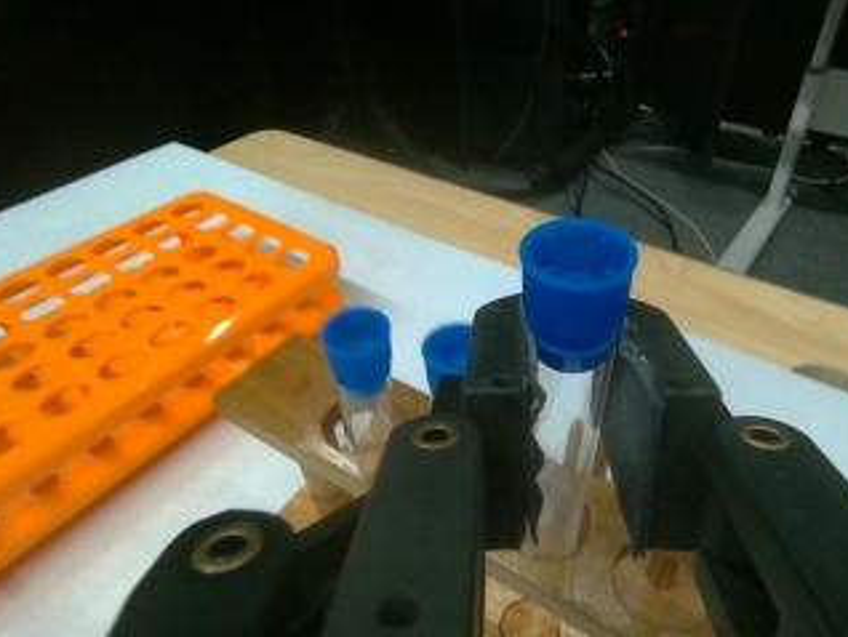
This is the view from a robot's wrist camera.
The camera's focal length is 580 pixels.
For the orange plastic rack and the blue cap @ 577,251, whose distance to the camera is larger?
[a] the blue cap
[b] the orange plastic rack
[b] the orange plastic rack
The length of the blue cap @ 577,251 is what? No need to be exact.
2 cm
